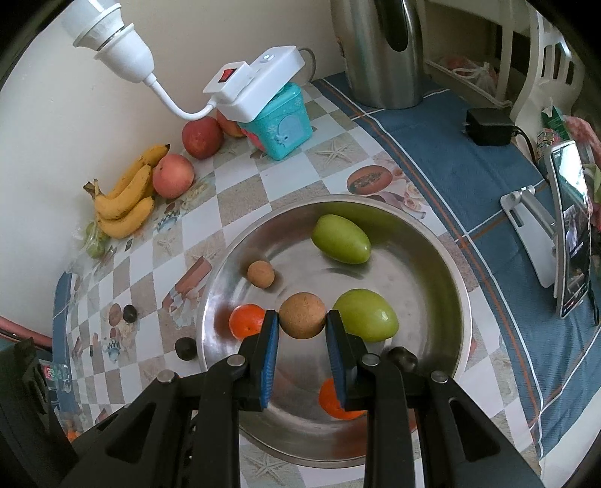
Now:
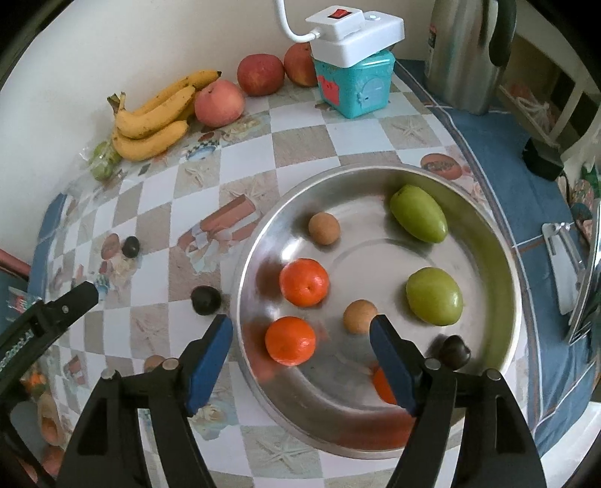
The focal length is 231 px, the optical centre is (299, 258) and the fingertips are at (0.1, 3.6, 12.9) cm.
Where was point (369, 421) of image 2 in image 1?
[331, 434]
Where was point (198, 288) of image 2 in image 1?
[179, 340]
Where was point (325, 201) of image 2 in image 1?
[260, 249]
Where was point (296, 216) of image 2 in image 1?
[238, 267]
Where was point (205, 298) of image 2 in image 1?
[185, 347]
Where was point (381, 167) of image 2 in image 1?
[301, 205]
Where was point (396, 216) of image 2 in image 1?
[319, 247]
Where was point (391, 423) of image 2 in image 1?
[353, 433]
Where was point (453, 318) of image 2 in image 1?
[389, 331]
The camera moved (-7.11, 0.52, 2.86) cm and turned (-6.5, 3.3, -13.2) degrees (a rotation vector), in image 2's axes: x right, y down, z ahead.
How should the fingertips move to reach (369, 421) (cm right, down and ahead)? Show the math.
In image 1: (331, 434)
Lens distortion: too large to triangulate
Depth by eye ≈ 14.1 cm
Right of the camera ≈ 5.5 cm
Down from the camera ≈ 12.8 cm
Offset = (right, down, depth) − fingertips = (5.5, 12.8, 14.1) − (0.1, 3.6, 12.9) = (5.4, 9.2, 1.2) cm
Between the fingers? no
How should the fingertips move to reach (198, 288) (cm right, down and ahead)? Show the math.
In image 1: (179, 340)
Lens distortion: too large to triangulate
Depth by eye ≈ 18.8 cm
Right of the camera ≈ -8.9 cm
Down from the camera ≈ 2.7 cm
Offset = (right, down, depth) − fingertips = (-8.9, 2.7, 18.8) − (0.1, 3.6, 12.9) = (-9.0, -0.9, 5.9) cm
Between the fingers? no
